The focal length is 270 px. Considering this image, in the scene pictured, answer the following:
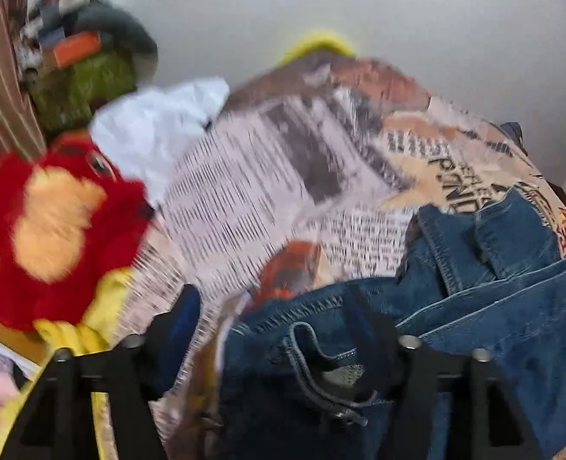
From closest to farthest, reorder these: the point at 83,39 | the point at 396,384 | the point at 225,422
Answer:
the point at 396,384 < the point at 225,422 < the point at 83,39

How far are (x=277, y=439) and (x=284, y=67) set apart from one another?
0.56 metres

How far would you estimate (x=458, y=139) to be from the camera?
14.62 inches

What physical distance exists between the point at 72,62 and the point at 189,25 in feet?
1.94

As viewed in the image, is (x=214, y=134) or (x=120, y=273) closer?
(x=120, y=273)

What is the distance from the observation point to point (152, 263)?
9.78 inches

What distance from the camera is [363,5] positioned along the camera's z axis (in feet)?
2.62

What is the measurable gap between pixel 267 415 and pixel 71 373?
13.8 cm

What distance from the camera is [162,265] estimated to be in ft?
0.82

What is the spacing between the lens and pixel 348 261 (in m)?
0.24

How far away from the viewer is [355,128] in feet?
1.26

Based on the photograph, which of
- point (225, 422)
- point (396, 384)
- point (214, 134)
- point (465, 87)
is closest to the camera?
point (396, 384)

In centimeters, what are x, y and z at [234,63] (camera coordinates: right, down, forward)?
(-23.4, -82.1, 110.5)

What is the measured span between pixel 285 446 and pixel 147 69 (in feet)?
5.28

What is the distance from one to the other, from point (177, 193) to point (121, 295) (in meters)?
0.14

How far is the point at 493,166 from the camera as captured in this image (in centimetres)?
34.0

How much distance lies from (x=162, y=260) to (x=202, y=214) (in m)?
0.07

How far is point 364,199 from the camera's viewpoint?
1.006 feet

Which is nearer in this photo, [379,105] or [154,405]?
[154,405]

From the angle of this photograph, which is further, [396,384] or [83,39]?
[83,39]

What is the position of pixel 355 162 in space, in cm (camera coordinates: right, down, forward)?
(10.5, -9.6, 36.1)

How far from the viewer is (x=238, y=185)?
0.32 meters

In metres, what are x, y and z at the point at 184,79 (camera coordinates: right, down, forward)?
(-0.524, -0.804, 1.183)
